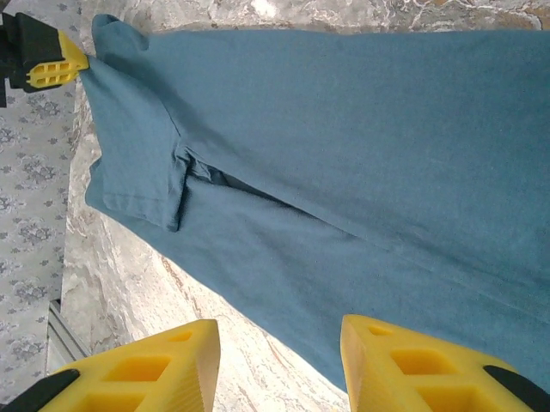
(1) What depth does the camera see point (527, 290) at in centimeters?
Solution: about 15.4 centimetres
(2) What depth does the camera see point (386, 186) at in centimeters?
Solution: about 19.9 centimetres
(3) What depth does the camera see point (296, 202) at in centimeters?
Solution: about 24.4 centimetres
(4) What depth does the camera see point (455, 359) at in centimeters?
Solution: about 6.6 centimetres
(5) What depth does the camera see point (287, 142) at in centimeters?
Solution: about 25.0 centimetres
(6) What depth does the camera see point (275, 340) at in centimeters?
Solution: about 25.7 centimetres
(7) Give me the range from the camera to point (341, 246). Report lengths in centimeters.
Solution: about 21.9 centimetres
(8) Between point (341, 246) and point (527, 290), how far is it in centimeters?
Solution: about 9.9 centimetres
